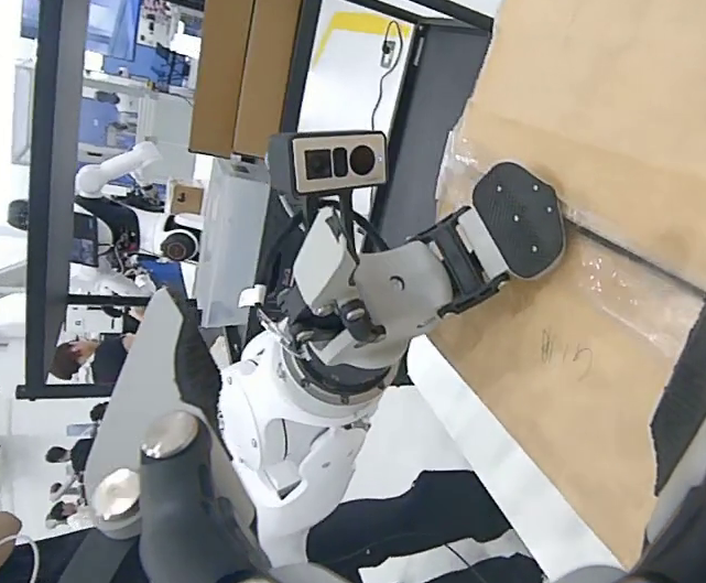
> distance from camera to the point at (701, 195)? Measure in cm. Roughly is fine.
18
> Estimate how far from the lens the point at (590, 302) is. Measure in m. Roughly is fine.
0.24
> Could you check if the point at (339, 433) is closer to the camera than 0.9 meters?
Yep.
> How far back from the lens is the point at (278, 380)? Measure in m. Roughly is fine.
0.35
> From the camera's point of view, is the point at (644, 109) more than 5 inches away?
Yep.
